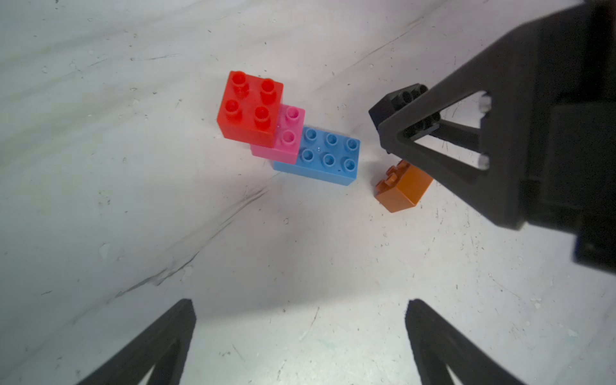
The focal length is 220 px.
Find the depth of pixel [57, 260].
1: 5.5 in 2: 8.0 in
1: 5.5 in
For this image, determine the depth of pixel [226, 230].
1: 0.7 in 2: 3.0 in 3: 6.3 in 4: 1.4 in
3: 6.3 in
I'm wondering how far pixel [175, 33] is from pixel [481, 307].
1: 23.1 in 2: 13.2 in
2: 13.2 in
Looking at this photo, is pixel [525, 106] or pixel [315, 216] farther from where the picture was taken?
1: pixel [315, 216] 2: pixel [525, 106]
1: pixel [315, 216]
